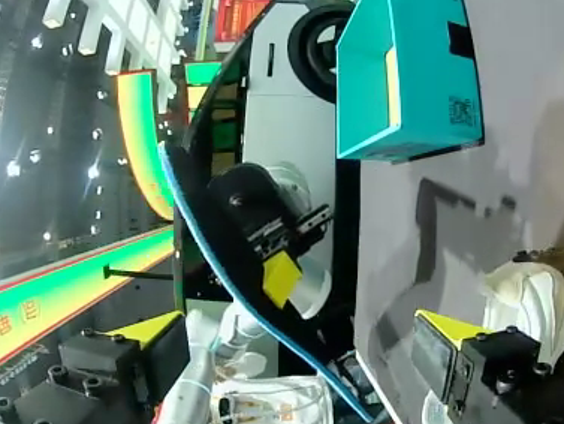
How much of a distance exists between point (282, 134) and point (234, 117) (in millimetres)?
463

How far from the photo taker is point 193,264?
9.117 ft

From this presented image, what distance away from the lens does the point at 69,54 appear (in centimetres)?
491.2

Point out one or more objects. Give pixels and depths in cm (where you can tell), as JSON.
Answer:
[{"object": "insole", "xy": [220, 249]}, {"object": "shoe", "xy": [533, 300], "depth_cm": 19.8}]

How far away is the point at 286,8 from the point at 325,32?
1.481ft

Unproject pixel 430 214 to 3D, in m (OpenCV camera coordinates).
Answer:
(0.280, 0.007, 0.556)

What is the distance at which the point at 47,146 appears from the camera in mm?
4841

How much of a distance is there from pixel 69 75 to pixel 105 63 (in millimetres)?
1165

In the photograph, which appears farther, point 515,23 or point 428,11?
point 428,11

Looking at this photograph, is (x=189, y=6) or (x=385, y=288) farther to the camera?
(x=189, y=6)

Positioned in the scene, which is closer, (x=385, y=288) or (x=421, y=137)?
(x=421, y=137)

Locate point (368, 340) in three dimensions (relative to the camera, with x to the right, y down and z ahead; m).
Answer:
(0.264, 0.401, 0.901)

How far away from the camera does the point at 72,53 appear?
4971mm

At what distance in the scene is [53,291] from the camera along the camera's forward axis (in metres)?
4.896

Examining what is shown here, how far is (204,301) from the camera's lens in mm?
2790

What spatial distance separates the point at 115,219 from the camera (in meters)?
6.722

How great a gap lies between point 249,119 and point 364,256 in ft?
6.417

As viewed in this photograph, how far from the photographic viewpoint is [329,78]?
2.653 m
